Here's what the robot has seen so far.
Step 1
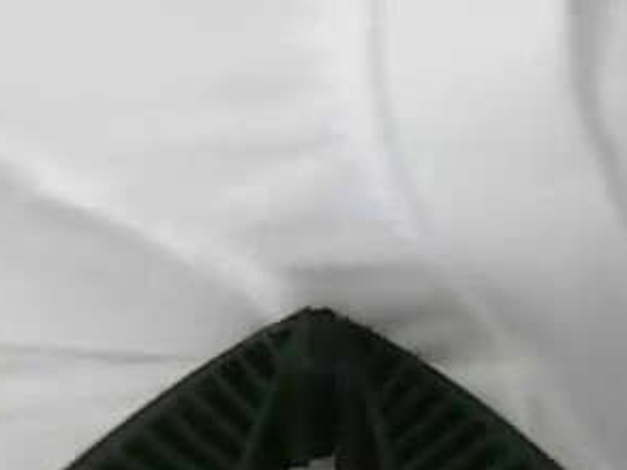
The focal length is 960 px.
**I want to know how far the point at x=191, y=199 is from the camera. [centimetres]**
12.7

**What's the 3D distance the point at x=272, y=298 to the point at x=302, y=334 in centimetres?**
1.0

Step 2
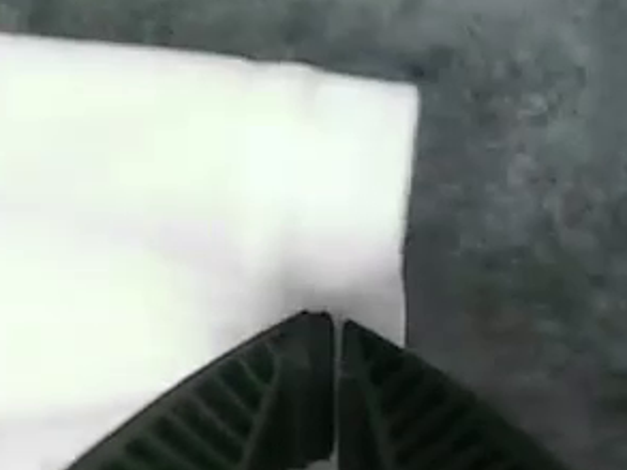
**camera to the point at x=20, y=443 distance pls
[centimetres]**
13.1

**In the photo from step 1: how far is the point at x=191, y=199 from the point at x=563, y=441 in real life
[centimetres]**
5.8

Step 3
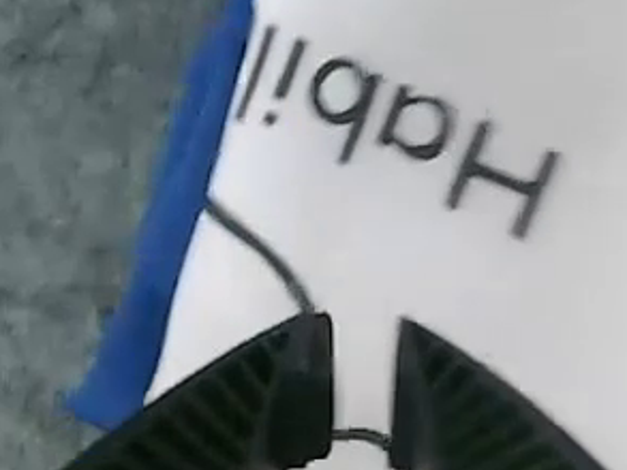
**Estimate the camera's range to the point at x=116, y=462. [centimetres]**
10.1

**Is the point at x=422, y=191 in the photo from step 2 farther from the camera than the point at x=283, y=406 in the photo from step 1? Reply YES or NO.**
YES.

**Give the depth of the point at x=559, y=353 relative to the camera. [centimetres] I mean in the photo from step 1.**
12.2

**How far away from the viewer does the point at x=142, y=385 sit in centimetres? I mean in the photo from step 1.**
13.2

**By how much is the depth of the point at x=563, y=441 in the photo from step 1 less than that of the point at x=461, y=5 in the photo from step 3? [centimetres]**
6.9

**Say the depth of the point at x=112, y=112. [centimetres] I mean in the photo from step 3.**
26.8

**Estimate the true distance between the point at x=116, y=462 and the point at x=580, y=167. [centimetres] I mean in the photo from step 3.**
12.4

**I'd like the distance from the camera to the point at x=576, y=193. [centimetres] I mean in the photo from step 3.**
19.3

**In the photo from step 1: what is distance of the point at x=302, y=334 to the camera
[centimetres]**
12.0

